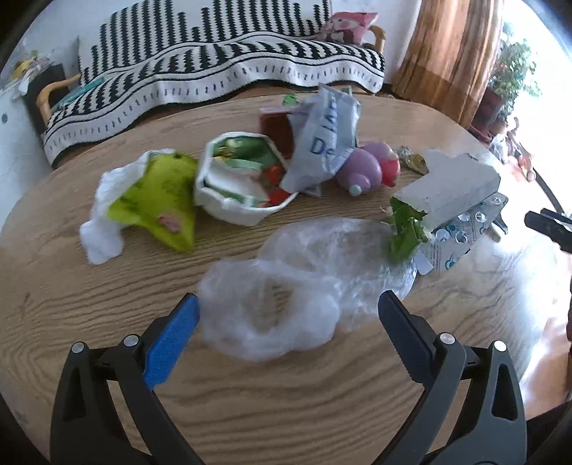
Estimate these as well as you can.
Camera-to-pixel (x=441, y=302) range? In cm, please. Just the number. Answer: 14.1
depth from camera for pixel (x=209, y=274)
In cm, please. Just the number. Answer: 11.6
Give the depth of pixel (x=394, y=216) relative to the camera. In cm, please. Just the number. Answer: 15.5
